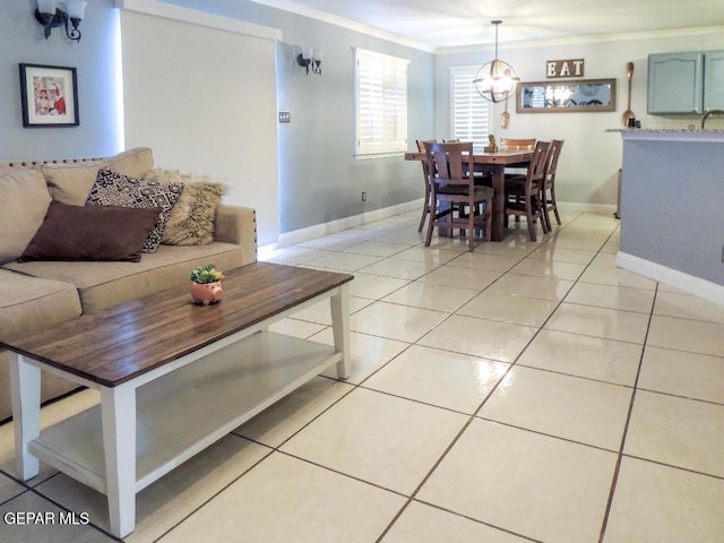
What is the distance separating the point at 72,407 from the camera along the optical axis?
7.47 ft

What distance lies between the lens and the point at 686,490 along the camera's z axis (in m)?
1.73

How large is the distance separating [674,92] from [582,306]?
4.32 m

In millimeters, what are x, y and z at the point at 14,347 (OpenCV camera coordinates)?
(-1027, 226, 1712)

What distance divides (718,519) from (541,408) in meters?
0.73

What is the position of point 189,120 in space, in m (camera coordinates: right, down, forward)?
(-1.29, -1.13, 4.34)

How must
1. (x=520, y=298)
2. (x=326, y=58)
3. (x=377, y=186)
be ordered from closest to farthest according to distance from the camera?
(x=520, y=298), (x=326, y=58), (x=377, y=186)

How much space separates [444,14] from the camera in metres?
5.85

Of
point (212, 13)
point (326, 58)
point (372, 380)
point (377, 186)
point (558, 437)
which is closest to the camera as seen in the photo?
point (558, 437)

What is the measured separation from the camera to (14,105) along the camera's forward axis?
3.28 m

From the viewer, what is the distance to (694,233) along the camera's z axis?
372 centimetres

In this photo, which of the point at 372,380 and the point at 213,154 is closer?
the point at 372,380

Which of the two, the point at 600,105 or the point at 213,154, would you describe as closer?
the point at 213,154

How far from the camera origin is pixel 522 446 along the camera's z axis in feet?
6.51

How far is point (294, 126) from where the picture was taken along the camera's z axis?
5527mm

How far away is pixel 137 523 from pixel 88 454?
0.26 meters

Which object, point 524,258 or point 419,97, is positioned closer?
point 524,258

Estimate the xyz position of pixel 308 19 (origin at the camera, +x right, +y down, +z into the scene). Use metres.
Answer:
(-0.51, -2.41, 5.54)

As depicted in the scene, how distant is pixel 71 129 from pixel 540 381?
3086 millimetres

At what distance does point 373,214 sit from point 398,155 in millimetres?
951

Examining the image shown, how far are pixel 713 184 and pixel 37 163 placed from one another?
13.0 feet

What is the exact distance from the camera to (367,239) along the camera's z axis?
587 cm

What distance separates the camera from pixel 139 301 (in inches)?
86.0
